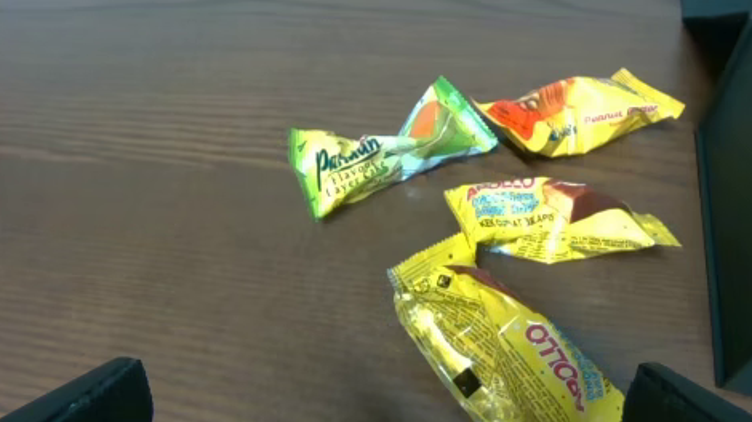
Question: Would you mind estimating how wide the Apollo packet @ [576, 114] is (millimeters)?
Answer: 44 mm

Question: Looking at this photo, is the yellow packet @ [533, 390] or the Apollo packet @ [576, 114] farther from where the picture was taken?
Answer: the Apollo packet

